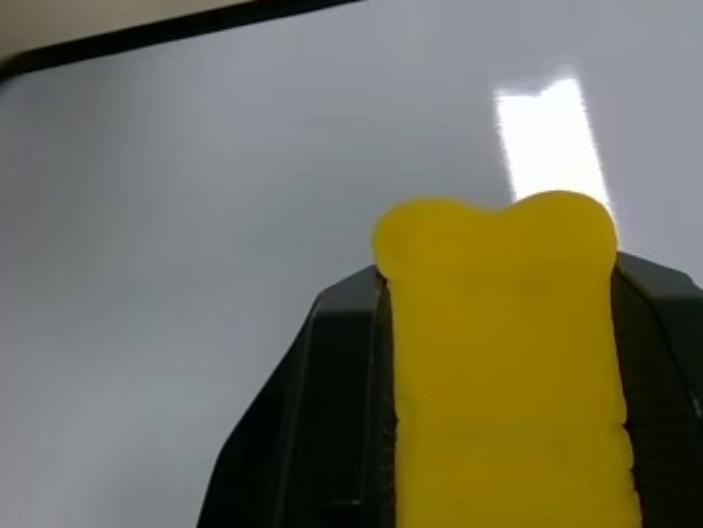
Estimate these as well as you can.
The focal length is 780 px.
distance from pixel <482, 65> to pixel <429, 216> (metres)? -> 0.041m
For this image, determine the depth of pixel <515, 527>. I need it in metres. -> 0.073m
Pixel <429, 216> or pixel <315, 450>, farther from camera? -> Pixel <429, 216>
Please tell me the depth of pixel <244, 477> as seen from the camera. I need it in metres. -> 0.067m
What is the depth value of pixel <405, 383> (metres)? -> 0.082m
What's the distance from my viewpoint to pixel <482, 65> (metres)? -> 0.122m
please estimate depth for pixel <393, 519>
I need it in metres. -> 0.073m
